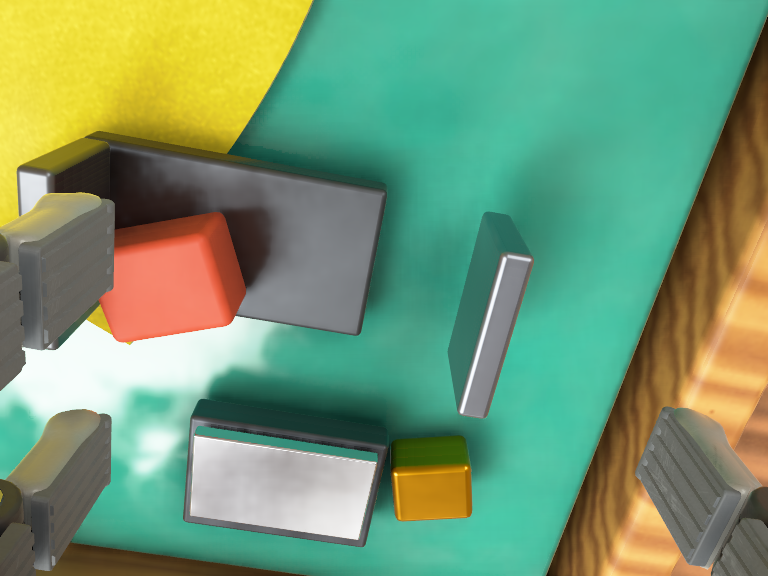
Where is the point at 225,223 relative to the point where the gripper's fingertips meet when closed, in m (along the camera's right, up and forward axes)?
(-0.053, 0.047, 0.059)

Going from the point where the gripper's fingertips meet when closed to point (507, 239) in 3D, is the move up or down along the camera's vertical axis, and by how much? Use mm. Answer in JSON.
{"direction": "up", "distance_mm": 40}

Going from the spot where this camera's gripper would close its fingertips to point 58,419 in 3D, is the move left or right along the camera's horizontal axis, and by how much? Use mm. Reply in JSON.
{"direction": "left", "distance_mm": 76}

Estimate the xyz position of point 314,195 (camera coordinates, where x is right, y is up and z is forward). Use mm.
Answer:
(-23, 31, 212)

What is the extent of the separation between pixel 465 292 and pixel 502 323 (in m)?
0.03

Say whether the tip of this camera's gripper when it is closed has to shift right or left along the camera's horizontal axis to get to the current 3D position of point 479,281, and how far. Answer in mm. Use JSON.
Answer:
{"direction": "right", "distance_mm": 29}

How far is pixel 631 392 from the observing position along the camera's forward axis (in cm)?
27.4

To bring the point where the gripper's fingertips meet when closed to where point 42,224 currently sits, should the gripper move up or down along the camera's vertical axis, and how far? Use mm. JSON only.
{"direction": "up", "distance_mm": 37}

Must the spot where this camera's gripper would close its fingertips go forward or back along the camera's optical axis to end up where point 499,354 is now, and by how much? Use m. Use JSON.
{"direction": "forward", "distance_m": 0.038}

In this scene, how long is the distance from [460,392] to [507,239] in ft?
0.16

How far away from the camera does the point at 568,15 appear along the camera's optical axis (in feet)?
0.67

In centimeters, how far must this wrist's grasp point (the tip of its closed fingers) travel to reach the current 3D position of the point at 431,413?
11.8

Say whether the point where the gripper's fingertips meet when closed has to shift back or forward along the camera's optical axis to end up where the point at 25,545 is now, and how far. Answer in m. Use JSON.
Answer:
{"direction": "back", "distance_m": 0.033}

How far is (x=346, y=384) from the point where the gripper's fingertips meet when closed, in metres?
0.11

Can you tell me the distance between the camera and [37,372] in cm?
25.9

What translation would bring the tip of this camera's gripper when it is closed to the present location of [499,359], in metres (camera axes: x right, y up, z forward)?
(0.033, 0.004, 0.038)

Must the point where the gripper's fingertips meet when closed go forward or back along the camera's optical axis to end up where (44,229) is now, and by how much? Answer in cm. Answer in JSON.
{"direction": "back", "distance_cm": 4.1}

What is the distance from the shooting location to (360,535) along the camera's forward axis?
27.0 centimetres

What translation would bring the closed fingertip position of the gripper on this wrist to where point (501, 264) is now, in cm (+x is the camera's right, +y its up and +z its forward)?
(3.2, 3.2, 2.6)

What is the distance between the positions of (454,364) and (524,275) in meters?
0.05
